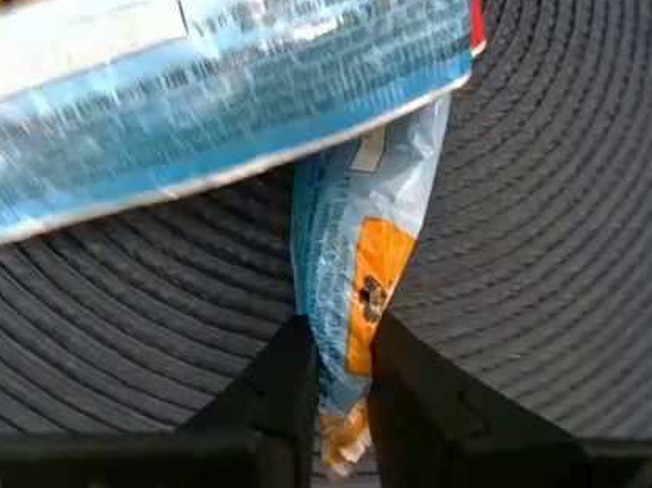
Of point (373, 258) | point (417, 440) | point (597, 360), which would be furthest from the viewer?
point (597, 360)

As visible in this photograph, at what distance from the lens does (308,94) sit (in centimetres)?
8.1

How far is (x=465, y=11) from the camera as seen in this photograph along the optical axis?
8.4 centimetres

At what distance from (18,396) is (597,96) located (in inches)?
6.65

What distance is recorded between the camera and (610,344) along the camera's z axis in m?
0.142

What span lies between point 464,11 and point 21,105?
7.3 cm

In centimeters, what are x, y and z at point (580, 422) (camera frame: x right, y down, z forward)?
(6.7, 4.8, 13.7)

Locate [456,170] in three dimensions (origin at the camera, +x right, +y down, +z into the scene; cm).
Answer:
(3.4, -1.9, 13.7)

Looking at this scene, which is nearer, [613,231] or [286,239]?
[286,239]

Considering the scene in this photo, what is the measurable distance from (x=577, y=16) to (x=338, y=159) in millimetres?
99

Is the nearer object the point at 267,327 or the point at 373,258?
the point at 373,258

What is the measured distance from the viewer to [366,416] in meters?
0.097

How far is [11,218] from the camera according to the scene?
0.090 meters

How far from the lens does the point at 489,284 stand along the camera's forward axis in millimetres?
135

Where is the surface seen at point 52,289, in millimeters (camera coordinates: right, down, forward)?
(-62, 10, 112)

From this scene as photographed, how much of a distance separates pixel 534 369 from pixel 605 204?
0.166 feet

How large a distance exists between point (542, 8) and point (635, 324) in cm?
9.2

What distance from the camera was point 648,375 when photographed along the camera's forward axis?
144 millimetres

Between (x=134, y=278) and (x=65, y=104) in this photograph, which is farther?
(x=134, y=278)

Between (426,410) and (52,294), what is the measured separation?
88 mm

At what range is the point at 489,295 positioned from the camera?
0.443 ft

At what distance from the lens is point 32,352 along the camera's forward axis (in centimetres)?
10.9

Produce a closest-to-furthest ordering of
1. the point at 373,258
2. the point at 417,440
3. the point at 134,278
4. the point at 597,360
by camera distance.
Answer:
1. the point at 417,440
2. the point at 373,258
3. the point at 134,278
4. the point at 597,360
